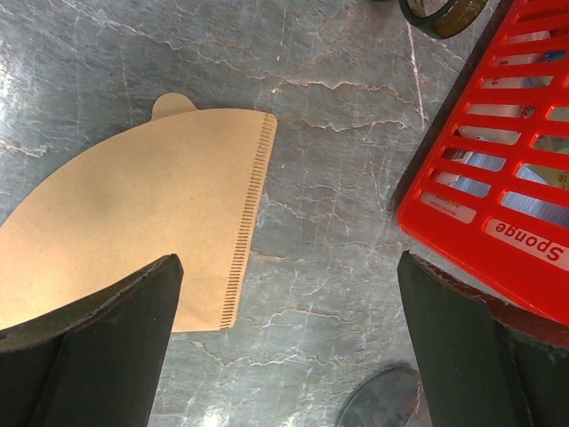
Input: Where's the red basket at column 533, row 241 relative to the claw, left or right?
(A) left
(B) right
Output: B
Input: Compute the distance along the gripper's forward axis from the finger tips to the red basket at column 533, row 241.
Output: 0.9 centimetres
